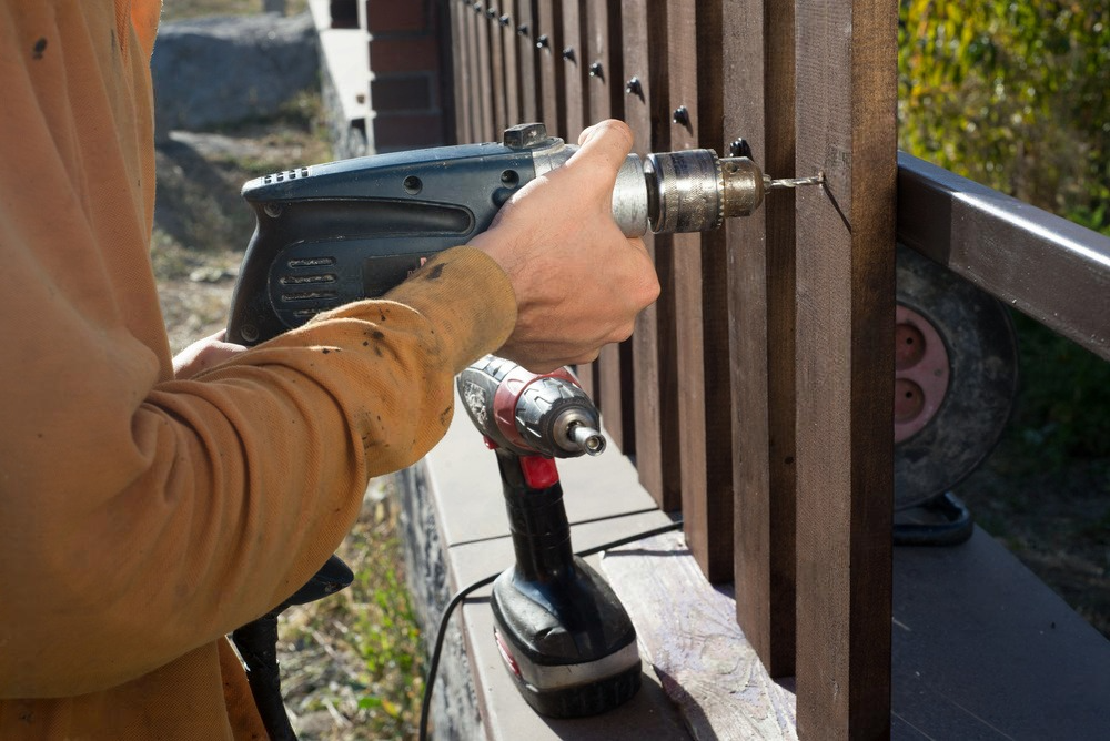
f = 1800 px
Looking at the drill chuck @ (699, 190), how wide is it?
roughly 44 millimetres

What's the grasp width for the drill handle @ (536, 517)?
roughly 39 millimetres

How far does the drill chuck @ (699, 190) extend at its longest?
roughly 63 millimetres

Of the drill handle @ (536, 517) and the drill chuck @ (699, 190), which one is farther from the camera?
the drill handle

